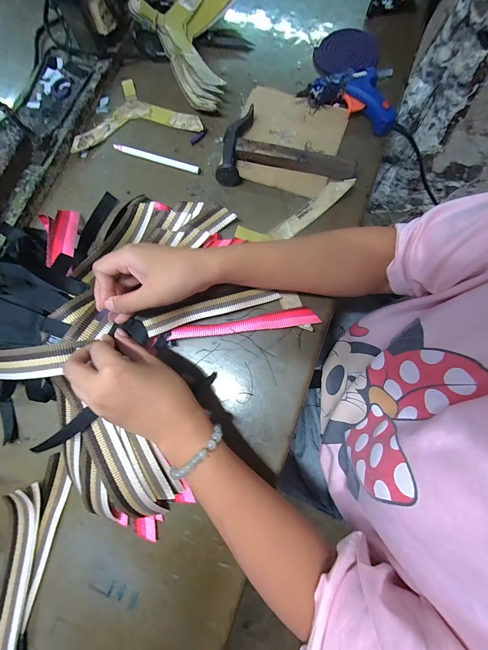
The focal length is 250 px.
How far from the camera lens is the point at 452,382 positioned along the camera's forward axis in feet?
0.661

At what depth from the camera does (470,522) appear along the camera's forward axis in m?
0.150

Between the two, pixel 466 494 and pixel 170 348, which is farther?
pixel 170 348

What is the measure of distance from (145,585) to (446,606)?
11.05 inches

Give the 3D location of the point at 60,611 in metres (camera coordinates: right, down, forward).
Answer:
(-0.197, 0.308, 0.269)

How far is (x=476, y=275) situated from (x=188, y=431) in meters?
0.277

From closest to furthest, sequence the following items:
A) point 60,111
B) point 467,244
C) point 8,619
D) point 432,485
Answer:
point 432,485 → point 467,244 → point 8,619 → point 60,111

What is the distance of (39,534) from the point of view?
28.0 cm

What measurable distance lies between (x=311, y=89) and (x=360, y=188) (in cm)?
15.7

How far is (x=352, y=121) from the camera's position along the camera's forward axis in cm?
36.6

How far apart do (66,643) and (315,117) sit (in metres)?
0.718

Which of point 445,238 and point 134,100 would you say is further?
point 134,100

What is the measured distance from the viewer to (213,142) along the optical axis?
1.230 feet

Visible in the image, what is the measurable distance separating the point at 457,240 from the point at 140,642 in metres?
0.499

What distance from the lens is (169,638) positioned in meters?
0.259

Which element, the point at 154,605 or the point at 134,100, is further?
the point at 134,100

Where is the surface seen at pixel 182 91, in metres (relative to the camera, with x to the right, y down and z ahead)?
(-0.095, -0.363, 0.388)

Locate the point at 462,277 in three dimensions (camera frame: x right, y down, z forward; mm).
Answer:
(192, -41, 219)

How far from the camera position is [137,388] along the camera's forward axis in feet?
0.681

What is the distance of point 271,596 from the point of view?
0.699ft

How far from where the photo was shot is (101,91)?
0.398 m

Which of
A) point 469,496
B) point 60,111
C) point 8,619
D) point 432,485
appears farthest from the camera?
point 60,111

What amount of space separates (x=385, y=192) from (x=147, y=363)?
0.521 metres
